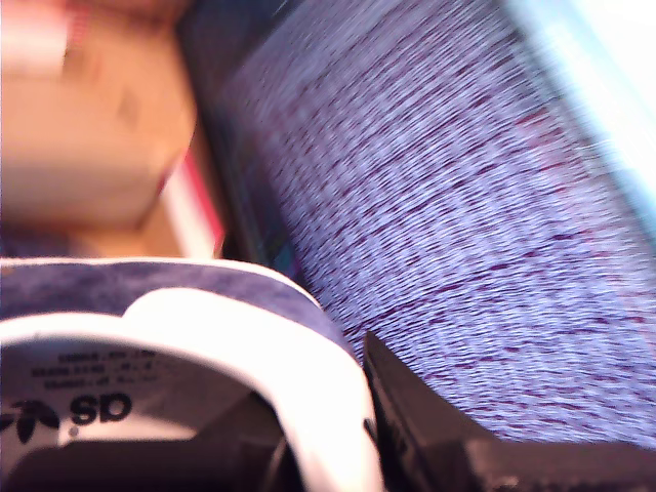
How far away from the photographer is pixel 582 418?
0.730 ft

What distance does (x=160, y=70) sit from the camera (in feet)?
1.380

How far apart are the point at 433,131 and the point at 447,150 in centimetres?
1.5

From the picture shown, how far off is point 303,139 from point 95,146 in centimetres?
15.0

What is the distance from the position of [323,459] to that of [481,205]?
201 mm

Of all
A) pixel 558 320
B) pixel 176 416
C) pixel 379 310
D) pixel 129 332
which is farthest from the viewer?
pixel 379 310

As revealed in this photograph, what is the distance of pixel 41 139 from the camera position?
317mm

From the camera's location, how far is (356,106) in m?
0.304

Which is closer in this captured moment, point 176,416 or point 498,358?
point 176,416

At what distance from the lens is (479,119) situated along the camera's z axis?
25.2cm

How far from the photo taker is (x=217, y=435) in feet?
0.255

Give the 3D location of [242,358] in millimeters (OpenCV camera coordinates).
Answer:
(-18, 22, 89)

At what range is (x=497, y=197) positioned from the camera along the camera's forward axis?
24.6cm

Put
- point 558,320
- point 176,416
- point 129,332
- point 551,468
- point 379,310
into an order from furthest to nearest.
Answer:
point 379,310 > point 558,320 > point 176,416 > point 129,332 > point 551,468

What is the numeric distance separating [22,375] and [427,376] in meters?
0.213

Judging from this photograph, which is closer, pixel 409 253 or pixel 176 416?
pixel 176 416

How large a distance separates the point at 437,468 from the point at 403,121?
0.242 m

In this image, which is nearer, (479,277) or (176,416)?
(176,416)

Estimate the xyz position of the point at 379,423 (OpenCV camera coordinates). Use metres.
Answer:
(0.010, 0.038, 0.100)

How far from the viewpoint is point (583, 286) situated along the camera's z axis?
22.2 centimetres

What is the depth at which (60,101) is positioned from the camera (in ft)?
1.215

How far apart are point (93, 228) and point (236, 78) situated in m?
0.185

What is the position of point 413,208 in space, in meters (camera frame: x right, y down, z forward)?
(0.048, -0.022, 0.278)
